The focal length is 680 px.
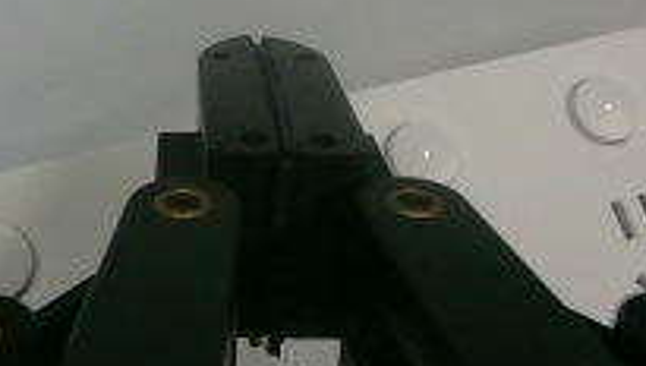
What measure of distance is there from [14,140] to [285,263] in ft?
0.314

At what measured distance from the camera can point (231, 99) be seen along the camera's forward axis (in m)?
0.093

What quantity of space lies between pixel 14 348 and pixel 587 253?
0.381 feet

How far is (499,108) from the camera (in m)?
0.149

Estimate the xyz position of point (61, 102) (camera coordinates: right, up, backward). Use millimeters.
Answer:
(-63, 19, -157)

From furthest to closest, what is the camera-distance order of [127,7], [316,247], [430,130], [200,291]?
1. [127,7]
2. [430,130]
3. [316,247]
4. [200,291]

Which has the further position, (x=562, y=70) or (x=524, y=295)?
(x=562, y=70)

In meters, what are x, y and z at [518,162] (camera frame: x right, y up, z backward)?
(0.038, 0.005, -0.146)

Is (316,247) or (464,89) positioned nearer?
(316,247)

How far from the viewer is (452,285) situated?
0.224 feet

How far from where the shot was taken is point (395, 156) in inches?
5.47

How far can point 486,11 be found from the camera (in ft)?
0.634

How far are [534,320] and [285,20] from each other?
5.07 inches

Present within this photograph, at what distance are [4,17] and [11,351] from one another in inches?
5.08

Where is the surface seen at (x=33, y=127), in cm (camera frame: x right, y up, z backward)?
(-6.9, 1.3, -15.3)

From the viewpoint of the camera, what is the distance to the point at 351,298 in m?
0.084

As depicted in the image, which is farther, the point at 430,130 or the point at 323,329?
the point at 430,130

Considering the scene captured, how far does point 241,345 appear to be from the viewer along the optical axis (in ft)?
0.404

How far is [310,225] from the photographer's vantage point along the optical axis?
0.281 feet

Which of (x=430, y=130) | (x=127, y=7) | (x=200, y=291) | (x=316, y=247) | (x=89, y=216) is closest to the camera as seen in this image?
(x=200, y=291)

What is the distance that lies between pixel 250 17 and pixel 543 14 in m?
0.082

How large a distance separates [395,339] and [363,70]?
0.116 m

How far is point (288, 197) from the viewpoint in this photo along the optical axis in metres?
0.084
